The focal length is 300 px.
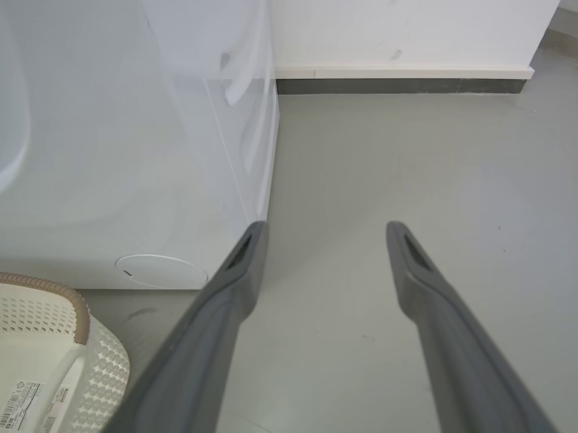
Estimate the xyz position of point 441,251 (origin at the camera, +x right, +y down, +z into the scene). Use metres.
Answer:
(0.266, 0.062, 0.493)

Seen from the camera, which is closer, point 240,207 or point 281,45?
point 240,207

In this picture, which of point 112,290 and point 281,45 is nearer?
point 112,290

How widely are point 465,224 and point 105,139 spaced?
553 millimetres

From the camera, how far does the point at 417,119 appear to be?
727mm

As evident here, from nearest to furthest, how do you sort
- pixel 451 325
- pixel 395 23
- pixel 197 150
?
pixel 451 325 → pixel 197 150 → pixel 395 23

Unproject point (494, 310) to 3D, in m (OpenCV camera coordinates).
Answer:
(0.315, 0.146, 0.422)

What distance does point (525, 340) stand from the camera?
0.389 metres

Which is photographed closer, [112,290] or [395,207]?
[112,290]

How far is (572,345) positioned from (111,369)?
0.617 metres

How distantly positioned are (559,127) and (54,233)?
1020 millimetres

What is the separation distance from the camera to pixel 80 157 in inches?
9.88

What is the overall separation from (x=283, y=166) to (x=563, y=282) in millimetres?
565

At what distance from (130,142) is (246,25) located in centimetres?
29.1

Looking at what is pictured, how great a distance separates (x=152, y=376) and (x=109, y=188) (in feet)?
0.856

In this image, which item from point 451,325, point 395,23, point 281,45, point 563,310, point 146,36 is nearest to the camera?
point 451,325

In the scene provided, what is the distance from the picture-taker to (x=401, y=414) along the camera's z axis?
1.186 ft

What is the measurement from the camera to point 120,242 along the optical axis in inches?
13.98

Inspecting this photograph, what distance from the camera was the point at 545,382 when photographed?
355 mm

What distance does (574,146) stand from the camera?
0.617 metres

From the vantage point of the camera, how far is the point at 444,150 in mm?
650

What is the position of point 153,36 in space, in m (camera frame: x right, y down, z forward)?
(-0.078, -0.104, 0.177)

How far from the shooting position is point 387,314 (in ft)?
1.447
